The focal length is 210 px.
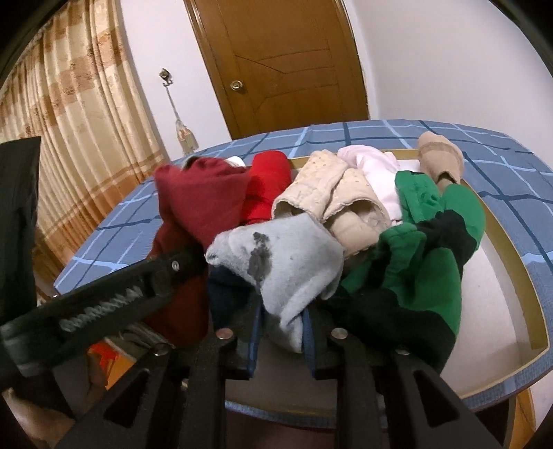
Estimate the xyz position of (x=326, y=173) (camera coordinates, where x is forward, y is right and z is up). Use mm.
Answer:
(128, 30, 41)

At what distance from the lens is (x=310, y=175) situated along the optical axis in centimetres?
13.3

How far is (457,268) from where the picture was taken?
0.074 m

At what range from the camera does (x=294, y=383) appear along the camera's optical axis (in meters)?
0.095

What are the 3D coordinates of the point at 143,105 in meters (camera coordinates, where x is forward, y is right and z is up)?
(0.892, -0.815, 0.799)

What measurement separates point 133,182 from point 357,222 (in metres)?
1.450

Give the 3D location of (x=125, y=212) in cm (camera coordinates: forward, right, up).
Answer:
(40.2, -36.1, 6.1)

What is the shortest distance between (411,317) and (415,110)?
1158 mm

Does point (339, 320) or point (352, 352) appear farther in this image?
point (339, 320)

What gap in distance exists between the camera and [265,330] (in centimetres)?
9.9

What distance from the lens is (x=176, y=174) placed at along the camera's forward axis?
118 millimetres

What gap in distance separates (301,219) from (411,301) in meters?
0.065

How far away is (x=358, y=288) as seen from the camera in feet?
0.327

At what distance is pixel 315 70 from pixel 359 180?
127.2 cm

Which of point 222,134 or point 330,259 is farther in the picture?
point 222,134

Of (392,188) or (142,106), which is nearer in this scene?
(392,188)

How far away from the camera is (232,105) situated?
1043 mm

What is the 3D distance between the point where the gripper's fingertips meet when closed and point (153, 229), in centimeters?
24.6

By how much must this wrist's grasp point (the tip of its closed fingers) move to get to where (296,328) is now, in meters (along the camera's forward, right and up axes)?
(-0.034, 0.007, -0.007)

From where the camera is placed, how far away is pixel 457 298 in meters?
0.064

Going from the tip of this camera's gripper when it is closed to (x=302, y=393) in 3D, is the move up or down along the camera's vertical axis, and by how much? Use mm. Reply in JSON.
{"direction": "down", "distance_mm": 46}

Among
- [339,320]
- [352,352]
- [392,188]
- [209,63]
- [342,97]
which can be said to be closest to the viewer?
[352,352]

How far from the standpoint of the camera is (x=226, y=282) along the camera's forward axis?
10.6 centimetres

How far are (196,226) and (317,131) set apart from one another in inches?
16.67

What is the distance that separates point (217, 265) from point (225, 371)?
54 mm

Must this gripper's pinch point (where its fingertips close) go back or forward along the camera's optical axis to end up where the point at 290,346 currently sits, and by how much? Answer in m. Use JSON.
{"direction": "back", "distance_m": 0.032}

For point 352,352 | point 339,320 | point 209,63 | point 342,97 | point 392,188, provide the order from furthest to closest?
point 342,97
point 209,63
point 392,188
point 339,320
point 352,352
